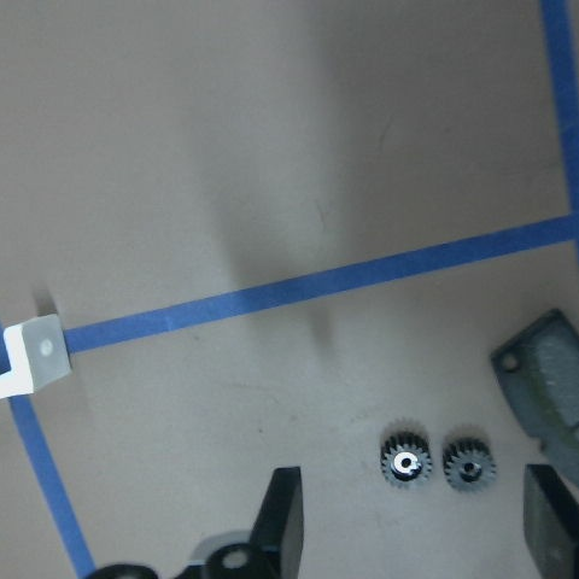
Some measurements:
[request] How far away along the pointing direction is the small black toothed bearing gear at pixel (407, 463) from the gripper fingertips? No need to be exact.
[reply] Looks like 8 cm.
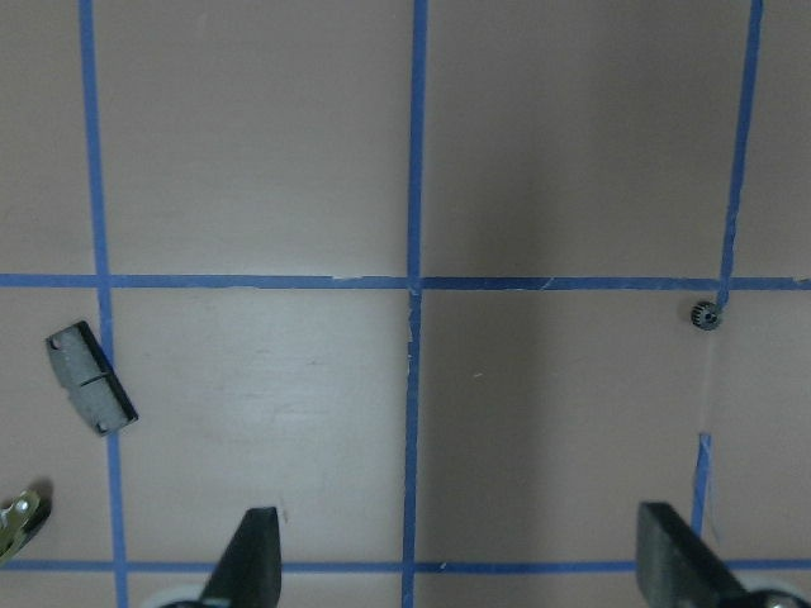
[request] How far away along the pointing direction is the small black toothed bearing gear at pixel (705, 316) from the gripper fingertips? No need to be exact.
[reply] Looks like 30 cm.
